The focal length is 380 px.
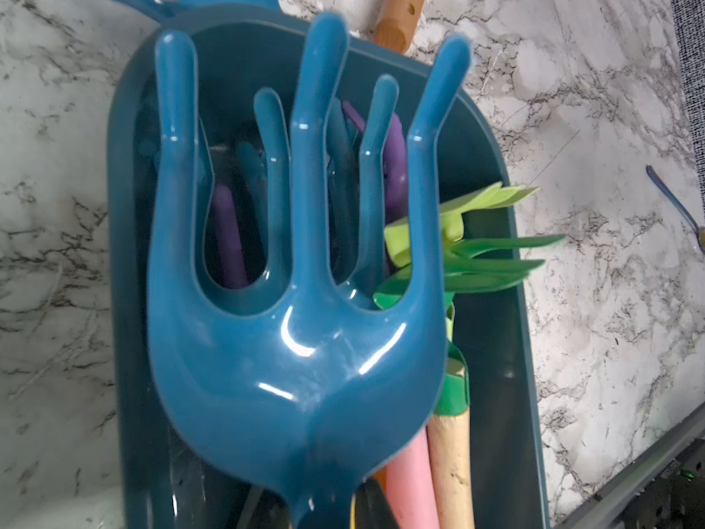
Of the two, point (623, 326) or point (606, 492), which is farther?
point (623, 326)

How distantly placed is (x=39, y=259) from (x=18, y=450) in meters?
0.060

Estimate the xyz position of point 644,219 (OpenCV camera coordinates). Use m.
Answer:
(0.313, -0.045, 0.447)

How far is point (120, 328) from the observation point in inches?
3.21

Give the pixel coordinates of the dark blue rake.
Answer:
(302, 348)

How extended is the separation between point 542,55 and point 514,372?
11.51 inches

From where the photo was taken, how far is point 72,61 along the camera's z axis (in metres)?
0.137

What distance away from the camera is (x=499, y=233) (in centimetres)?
17.4

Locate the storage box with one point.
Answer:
[518, 407]

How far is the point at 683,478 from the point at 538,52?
0.391 meters

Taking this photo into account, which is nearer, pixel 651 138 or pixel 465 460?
pixel 465 460

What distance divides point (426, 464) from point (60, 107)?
0.619ft

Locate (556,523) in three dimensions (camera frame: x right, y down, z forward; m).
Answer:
(0.146, 0.177, 0.283)

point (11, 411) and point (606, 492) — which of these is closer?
point (11, 411)

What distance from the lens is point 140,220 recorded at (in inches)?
3.47

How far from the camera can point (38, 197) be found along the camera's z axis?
0.125 meters

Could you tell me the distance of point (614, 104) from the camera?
433mm

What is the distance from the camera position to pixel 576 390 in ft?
1.055

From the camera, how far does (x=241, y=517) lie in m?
0.074
